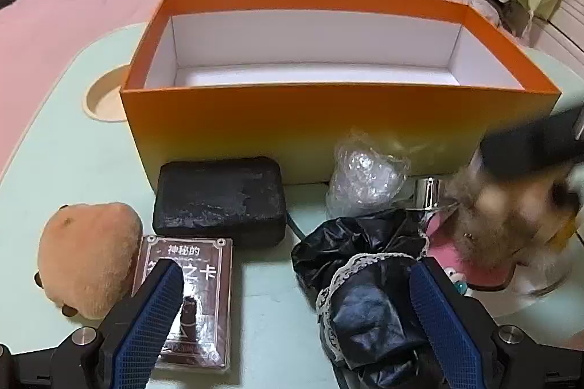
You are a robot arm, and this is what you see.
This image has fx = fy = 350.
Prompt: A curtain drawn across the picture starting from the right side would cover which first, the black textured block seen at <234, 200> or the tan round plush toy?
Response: the black textured block

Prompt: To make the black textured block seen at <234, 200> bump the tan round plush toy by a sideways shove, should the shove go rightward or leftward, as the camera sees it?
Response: leftward

